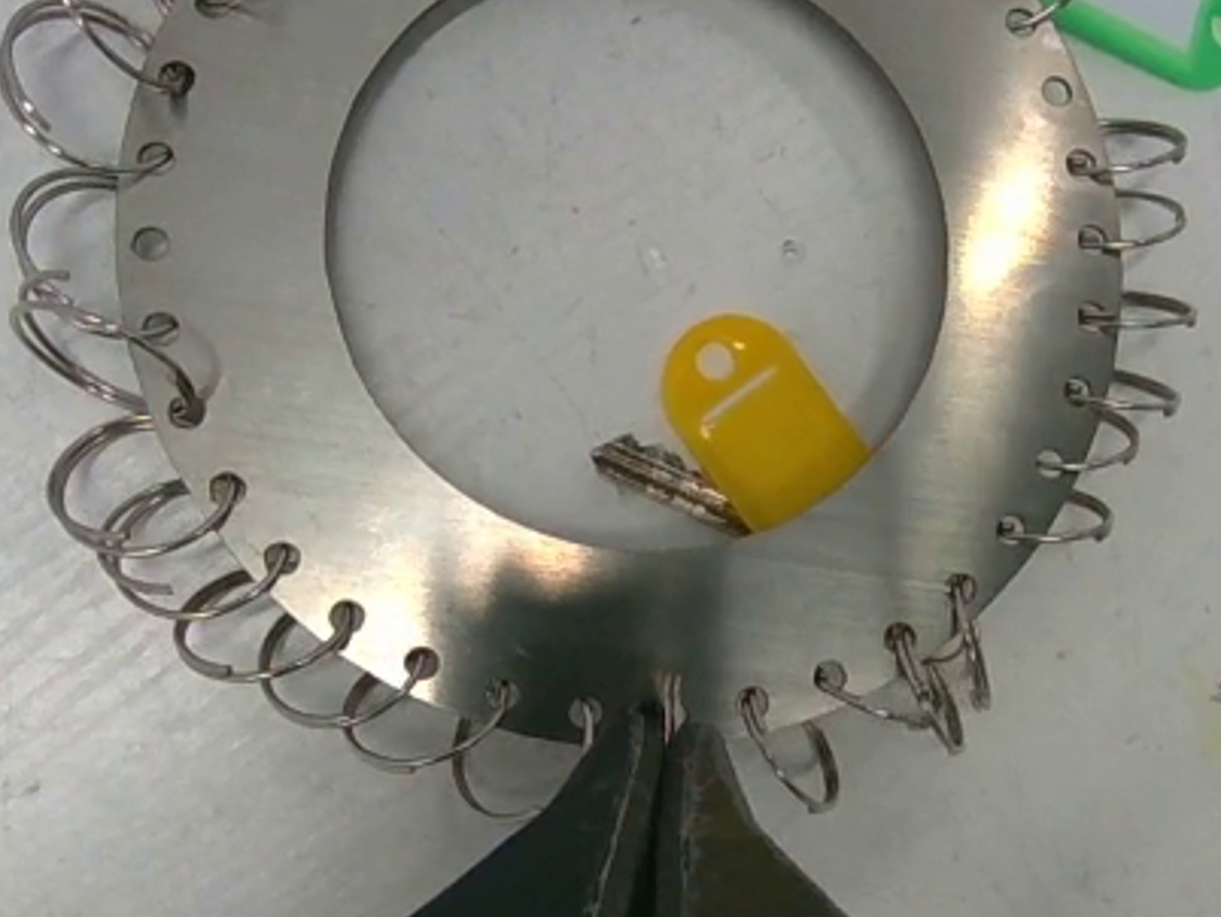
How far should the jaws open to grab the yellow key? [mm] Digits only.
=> 21
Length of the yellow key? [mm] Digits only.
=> 31
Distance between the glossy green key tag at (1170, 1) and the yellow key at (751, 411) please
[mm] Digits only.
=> 99
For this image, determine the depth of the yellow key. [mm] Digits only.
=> 174
